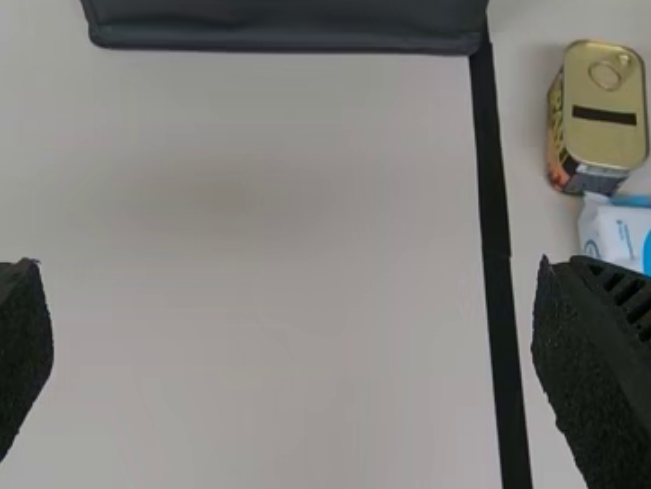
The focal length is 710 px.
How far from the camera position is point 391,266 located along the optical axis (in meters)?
0.470

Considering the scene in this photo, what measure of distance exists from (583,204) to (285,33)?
0.827 feet

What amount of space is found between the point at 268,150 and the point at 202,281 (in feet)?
0.354

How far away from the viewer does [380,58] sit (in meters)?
0.540

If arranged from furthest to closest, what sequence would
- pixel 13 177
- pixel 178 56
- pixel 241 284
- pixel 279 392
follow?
pixel 178 56, pixel 13 177, pixel 241 284, pixel 279 392

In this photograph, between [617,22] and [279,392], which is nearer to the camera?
[279,392]

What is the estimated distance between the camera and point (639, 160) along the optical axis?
17.69 inches

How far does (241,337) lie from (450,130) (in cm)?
21.2

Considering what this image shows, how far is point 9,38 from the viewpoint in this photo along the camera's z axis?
1.796ft

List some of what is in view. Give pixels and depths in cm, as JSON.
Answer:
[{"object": "yellow-topped can", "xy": [599, 114], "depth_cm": 46.5}]

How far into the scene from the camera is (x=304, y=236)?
18.86 inches

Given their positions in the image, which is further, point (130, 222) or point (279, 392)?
point (130, 222)

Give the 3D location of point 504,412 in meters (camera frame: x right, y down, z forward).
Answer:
(0.110, 0.103, 0.431)

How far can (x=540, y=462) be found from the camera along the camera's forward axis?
0.419 metres

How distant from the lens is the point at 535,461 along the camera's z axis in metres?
0.419

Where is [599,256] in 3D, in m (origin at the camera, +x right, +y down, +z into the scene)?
(0.172, 0.007, 0.437)

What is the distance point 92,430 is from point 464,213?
0.277 metres

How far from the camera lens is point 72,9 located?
0.559 meters
